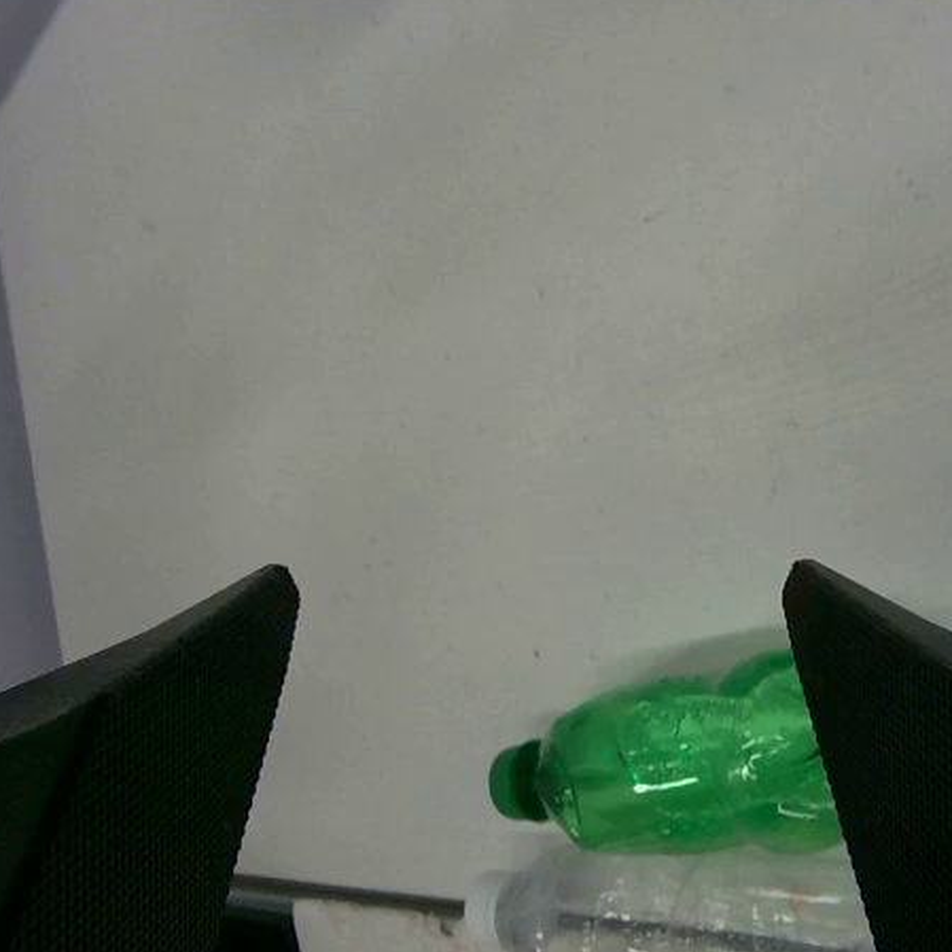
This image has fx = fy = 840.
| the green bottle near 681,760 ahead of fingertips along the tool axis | 1.6 centimeters |
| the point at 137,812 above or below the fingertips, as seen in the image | below |
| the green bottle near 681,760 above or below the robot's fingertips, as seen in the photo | below |
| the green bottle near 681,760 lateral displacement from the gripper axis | 4.5 centimeters right |
